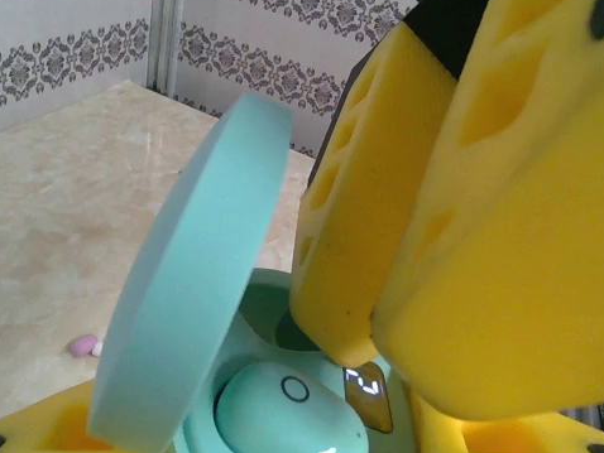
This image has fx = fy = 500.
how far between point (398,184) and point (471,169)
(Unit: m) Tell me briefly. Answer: ~0.042 metres
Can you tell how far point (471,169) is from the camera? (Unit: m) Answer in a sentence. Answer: The camera is 0.049 metres from point (471,169).
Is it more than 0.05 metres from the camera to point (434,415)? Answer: Yes
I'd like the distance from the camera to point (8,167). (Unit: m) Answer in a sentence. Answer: Point (8,167) sits about 0.574 metres away.
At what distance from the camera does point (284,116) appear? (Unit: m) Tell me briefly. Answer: Estimated at 0.072 metres.
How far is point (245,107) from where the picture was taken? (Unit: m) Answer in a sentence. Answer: I'd say 0.070 metres.
